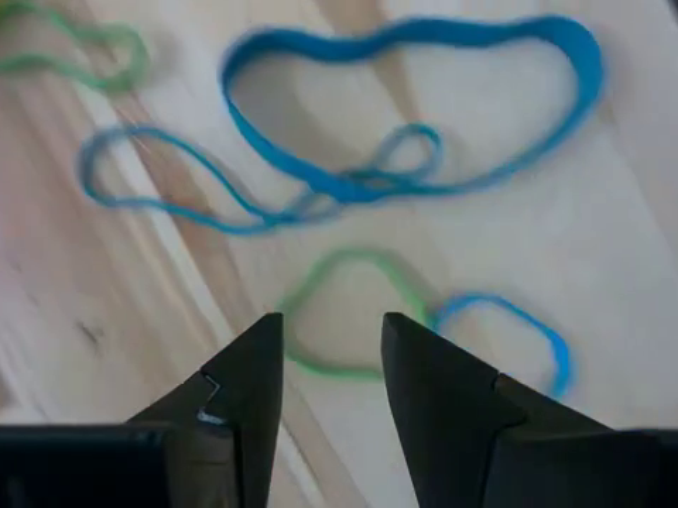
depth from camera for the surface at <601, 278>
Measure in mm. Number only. 201
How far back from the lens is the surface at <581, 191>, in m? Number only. 0.201
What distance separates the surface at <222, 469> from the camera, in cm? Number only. 4.8
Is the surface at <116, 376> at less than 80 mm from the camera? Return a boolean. False
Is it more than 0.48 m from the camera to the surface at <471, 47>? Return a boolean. False
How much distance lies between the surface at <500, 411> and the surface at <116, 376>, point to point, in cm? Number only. 15.9
